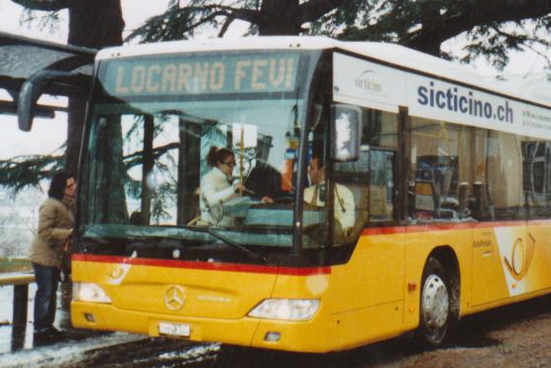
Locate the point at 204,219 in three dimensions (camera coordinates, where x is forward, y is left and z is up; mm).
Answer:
(7294, 576, -289)

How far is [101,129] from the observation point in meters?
7.92

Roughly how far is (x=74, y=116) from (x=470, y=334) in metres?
6.12

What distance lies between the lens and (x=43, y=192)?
12754 mm

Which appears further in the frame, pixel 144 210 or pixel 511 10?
pixel 511 10

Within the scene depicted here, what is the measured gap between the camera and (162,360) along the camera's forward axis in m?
8.56

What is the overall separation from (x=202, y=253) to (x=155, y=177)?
0.87m

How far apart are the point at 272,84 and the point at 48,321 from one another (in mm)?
4090

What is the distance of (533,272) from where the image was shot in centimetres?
1116

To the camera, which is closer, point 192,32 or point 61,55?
point 61,55

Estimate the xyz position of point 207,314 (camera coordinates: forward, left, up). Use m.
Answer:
(7.21, 0.54, -1.05)

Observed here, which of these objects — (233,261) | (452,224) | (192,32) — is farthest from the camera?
(192,32)

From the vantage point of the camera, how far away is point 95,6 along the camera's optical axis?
1319cm

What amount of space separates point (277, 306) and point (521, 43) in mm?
12850

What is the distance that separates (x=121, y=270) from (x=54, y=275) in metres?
2.27

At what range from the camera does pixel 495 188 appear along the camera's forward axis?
10.1m

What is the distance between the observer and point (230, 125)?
7.25 m

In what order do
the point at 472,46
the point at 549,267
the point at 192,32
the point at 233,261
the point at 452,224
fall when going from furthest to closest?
the point at 472,46, the point at 192,32, the point at 549,267, the point at 452,224, the point at 233,261

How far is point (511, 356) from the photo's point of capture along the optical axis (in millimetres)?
8523

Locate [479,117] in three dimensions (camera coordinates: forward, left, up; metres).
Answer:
(9.79, -2.27, 0.74)

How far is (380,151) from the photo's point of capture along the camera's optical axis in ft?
25.8

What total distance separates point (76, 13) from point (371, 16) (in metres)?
6.19

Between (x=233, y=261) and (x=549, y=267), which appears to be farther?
(x=549, y=267)
